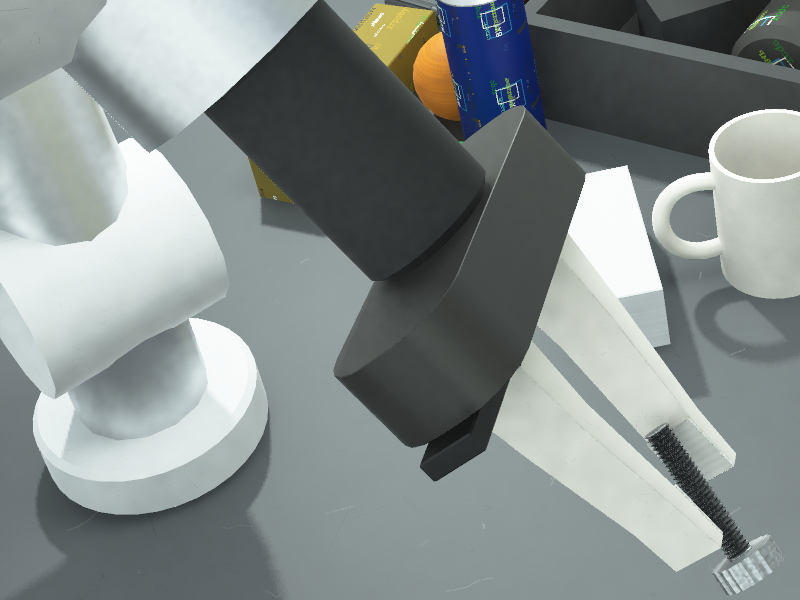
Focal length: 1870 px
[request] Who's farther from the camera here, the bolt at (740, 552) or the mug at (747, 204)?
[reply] mug
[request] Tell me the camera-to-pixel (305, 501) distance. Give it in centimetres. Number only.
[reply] 101.9
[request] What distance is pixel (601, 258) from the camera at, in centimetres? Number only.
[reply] 105.5
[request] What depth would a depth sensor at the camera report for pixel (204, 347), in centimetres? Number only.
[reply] 107.7
